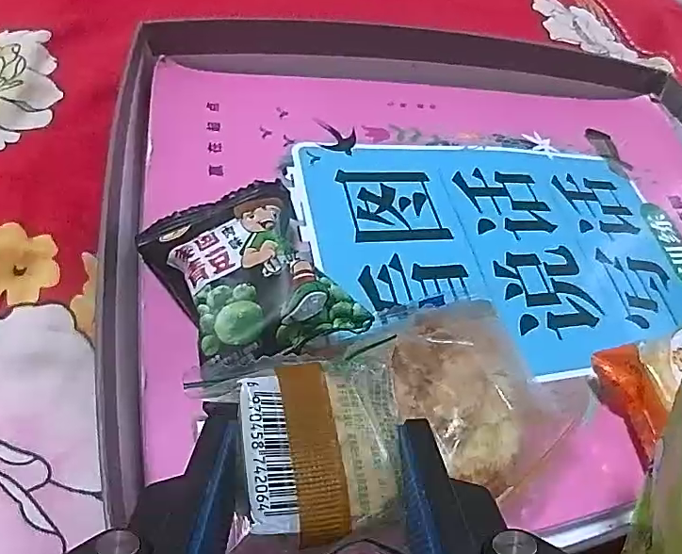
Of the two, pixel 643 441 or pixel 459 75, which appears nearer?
pixel 643 441

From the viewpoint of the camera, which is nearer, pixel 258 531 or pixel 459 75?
pixel 258 531

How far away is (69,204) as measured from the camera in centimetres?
18.3

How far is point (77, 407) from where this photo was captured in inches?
5.81

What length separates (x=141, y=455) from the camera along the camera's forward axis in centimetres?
14.0

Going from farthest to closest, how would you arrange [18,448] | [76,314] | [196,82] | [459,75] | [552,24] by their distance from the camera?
[552,24] > [459,75] > [196,82] > [76,314] > [18,448]

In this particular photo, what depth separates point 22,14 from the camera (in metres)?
0.258

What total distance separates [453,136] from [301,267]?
131 mm

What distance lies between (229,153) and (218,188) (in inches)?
0.84

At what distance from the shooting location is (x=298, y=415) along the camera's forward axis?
0.107 meters

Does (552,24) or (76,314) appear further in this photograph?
(552,24)

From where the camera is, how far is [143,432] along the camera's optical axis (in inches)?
5.71

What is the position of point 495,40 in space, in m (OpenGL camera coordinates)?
(0.080, 0.121, -0.274)

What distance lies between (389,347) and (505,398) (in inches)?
1.30

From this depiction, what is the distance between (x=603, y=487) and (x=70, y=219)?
19.3cm

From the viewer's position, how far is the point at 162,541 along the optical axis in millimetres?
78

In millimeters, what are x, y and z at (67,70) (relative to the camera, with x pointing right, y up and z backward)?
(-125, 95, -234)

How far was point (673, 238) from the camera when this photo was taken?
9.58 inches

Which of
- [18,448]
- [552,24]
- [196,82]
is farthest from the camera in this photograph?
[552,24]

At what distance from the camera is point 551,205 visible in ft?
0.777

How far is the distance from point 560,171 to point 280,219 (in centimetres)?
15.2

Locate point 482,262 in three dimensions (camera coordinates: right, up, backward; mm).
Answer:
(52, 5, -209)

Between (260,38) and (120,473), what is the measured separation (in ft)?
0.653
